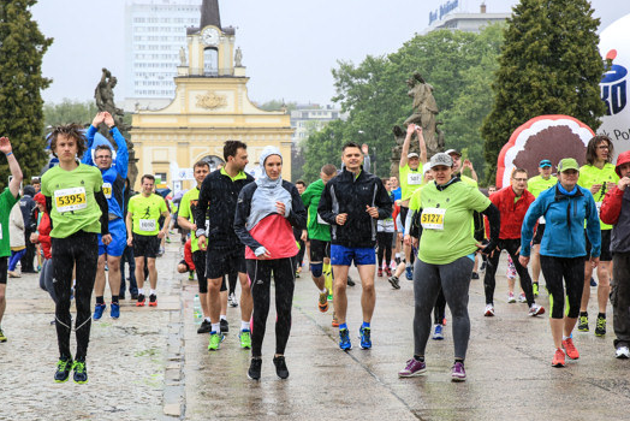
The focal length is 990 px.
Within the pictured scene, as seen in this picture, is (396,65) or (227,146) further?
(396,65)

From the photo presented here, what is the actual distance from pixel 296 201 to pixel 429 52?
224 feet

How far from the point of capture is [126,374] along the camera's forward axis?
8.19 metres

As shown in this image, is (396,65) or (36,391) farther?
(396,65)

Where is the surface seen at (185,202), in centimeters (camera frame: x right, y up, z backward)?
(-149, 9, -1136)

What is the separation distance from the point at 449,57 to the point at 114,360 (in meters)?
66.8

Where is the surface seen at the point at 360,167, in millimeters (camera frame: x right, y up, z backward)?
(427, 404, -9333)

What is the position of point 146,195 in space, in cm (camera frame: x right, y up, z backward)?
(-253, 22, -1474)

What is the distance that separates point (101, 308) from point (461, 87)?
208ft

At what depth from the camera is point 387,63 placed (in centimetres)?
7839

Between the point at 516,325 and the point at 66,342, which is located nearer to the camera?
the point at 66,342

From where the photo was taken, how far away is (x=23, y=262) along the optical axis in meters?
22.3

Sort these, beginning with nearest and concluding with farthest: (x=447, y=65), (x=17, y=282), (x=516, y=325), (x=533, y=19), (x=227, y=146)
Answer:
(x=227, y=146) → (x=516, y=325) → (x=17, y=282) → (x=533, y=19) → (x=447, y=65)

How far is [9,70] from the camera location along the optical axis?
39.2m

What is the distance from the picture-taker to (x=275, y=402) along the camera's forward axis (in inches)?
274

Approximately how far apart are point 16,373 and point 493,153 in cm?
3098

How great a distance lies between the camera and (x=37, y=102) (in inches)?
1575

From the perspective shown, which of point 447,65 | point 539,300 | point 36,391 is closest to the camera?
point 36,391

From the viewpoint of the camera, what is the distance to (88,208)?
772 cm

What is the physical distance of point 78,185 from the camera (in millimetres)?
7758

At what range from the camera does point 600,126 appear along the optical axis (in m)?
33.2

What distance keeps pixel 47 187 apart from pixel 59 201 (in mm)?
198

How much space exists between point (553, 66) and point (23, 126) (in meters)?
20.9
